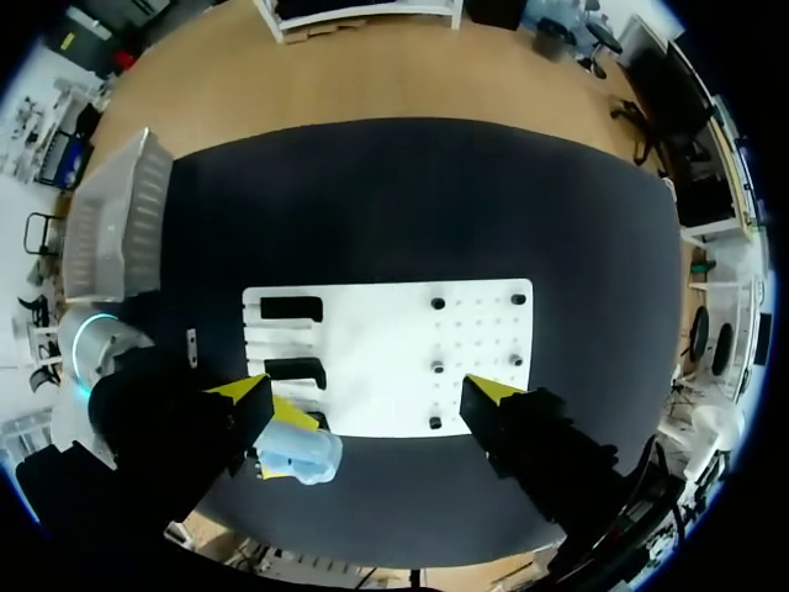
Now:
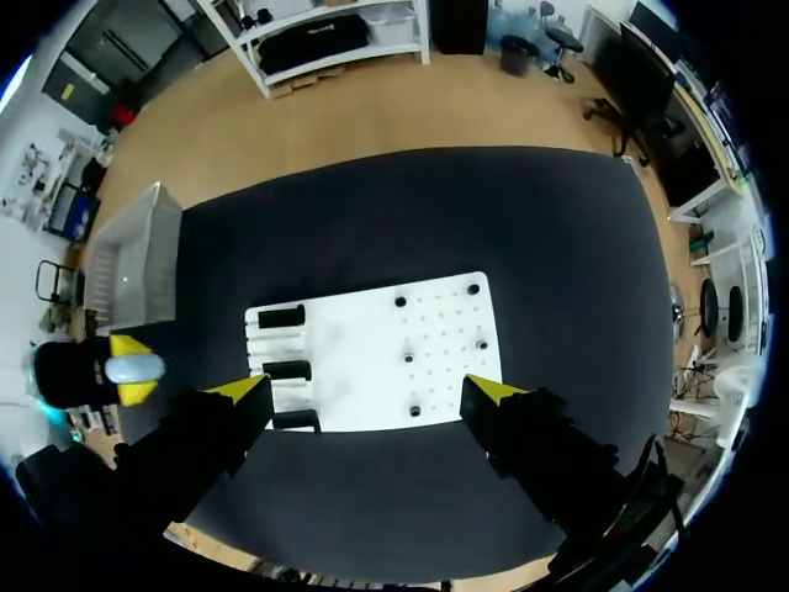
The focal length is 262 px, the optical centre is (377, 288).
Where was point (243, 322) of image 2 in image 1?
[240, 303]
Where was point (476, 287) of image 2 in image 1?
[522, 298]
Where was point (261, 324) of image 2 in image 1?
[264, 313]
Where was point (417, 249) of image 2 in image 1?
[461, 242]
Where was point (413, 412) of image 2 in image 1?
[434, 424]
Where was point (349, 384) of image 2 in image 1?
[366, 388]
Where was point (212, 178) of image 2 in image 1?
[213, 123]
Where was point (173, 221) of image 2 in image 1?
[161, 174]
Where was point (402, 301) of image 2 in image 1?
[440, 303]
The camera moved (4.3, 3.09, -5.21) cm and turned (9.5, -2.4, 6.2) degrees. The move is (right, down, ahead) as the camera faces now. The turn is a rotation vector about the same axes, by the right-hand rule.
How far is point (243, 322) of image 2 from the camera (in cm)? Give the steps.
Same point in image 1: (240, 303)
Lens distortion: too large to triangulate
Depth ≈ 31.4 cm
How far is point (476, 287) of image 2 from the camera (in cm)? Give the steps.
Same point in image 1: (522, 298)
Lens distortion: too large to triangulate
Depth ≈ 26.5 cm
